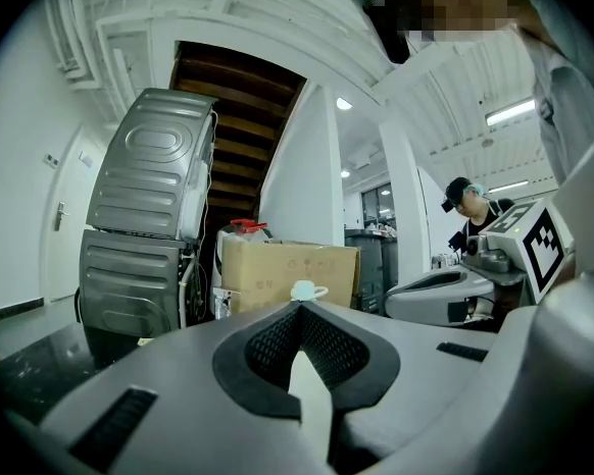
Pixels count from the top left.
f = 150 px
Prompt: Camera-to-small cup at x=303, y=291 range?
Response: 452mm

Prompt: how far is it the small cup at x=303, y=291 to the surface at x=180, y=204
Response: 628mm

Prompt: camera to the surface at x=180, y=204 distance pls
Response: 574mm

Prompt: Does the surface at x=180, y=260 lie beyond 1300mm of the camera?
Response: no

